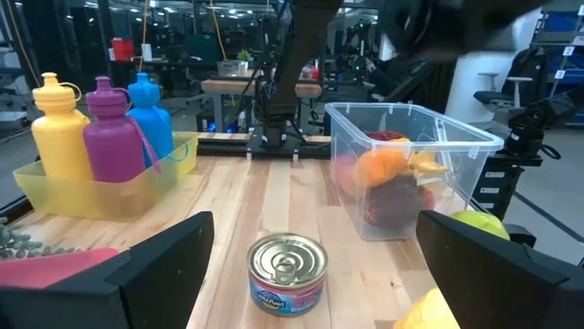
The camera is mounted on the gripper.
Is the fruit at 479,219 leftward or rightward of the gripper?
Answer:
Right
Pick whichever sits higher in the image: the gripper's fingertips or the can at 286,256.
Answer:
The gripper's fingertips
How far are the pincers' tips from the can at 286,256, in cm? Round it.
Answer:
22 centimeters
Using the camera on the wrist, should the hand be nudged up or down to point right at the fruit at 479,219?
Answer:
Down
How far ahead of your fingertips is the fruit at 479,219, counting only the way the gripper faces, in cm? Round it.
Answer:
21 centimeters
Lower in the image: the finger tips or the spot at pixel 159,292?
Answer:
The spot at pixel 159,292
